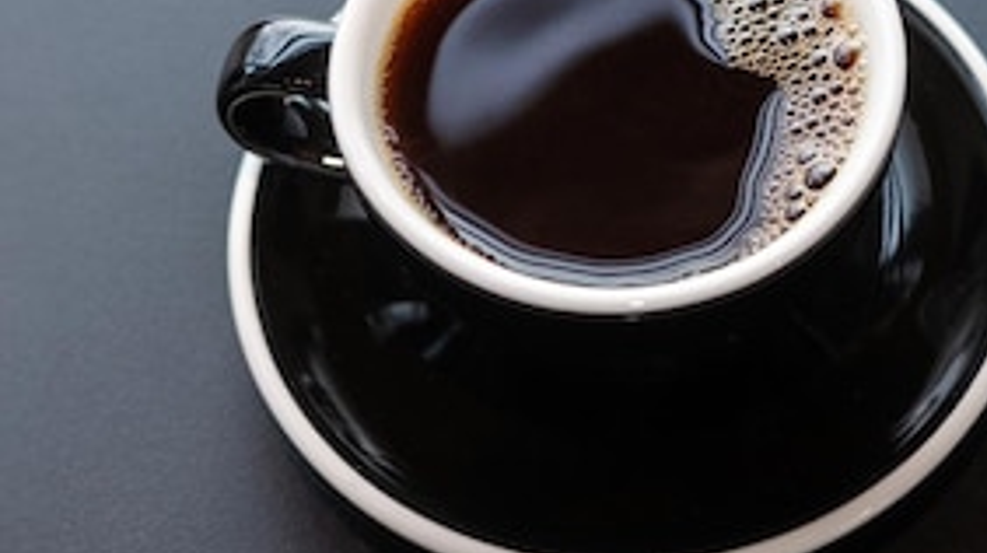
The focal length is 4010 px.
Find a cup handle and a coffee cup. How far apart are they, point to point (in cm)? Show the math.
Cup handle: at (281, 96), depth ≈ 68.5 cm
Coffee cup: at (596, 82), depth ≈ 69.3 cm
Difference across the image ≈ 5.3 cm
Depth difference = 69.3 - 68.5 = 0.8 cm
Distance = √(difference across the image² + depth difference²) = √(5.3² + 0.8²) = 5.4 cm
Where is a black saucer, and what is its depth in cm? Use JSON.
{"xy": [621, 397], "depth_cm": 68.1}
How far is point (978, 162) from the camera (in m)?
0.718
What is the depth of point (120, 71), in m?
0.751
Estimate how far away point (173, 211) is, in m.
0.729
